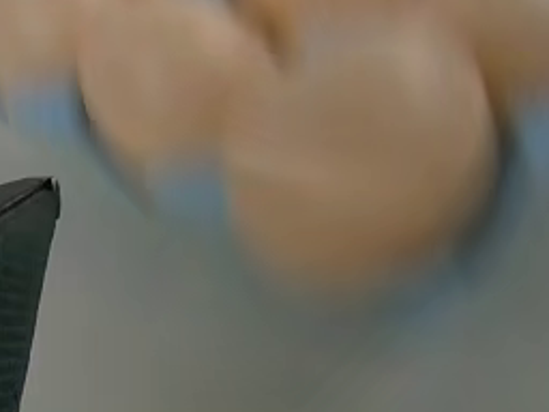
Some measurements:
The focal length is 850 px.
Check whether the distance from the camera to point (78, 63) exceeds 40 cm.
No.

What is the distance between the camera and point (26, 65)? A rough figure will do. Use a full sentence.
The camera sees point (26, 65) at a depth of 0.20 m.

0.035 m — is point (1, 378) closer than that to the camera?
No.

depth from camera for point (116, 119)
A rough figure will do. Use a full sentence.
Seen from the camera, point (116, 119) lies at a depth of 0.17 m.

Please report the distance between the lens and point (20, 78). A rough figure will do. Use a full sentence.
From the viewpoint of this photo, point (20, 78) is 0.20 m away.

